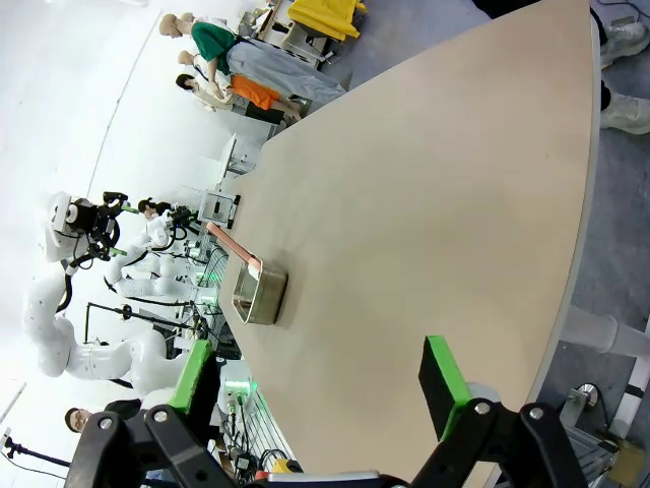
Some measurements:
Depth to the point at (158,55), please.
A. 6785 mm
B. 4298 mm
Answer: B. 4298 mm
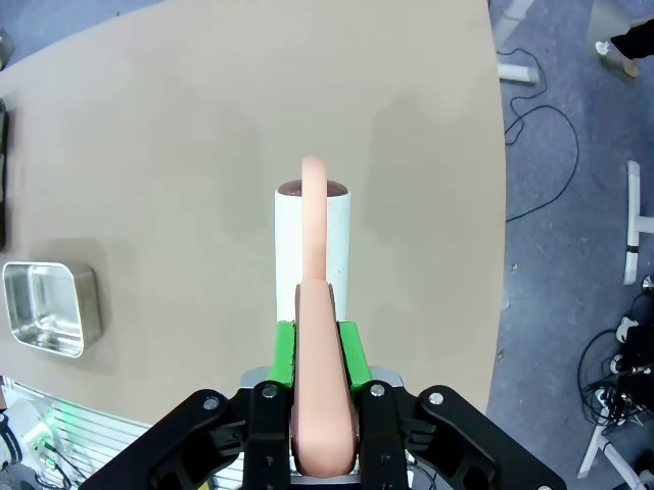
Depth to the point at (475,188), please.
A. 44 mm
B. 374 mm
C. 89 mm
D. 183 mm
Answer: B. 374 mm
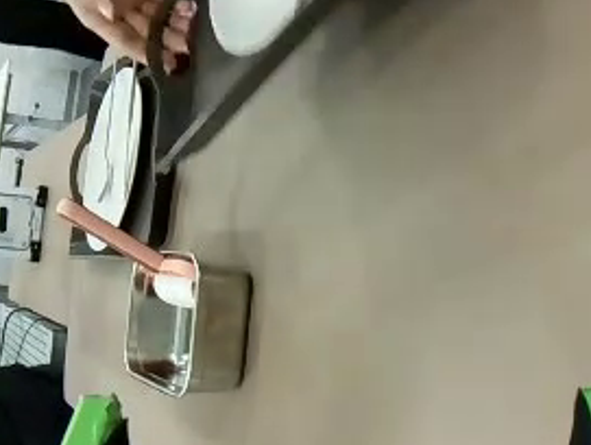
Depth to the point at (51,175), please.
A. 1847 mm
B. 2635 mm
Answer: B. 2635 mm
